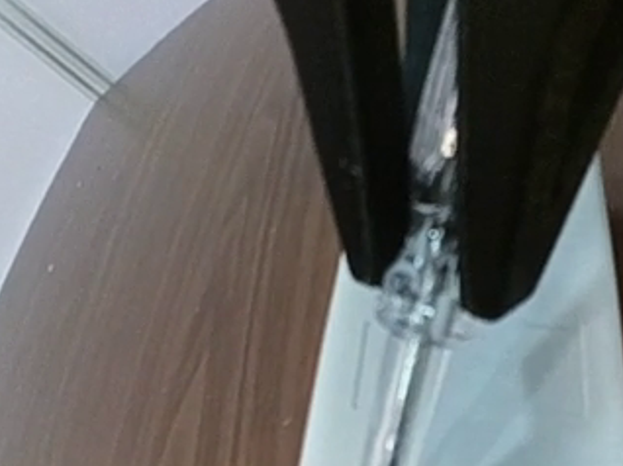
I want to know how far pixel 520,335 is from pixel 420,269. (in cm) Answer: Best guess: 3.6 cm.
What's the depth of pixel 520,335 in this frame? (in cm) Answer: 10.5 cm or so.
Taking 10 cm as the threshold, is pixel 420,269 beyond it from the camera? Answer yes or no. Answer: No
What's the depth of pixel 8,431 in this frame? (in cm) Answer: Depth: 38.7 cm.
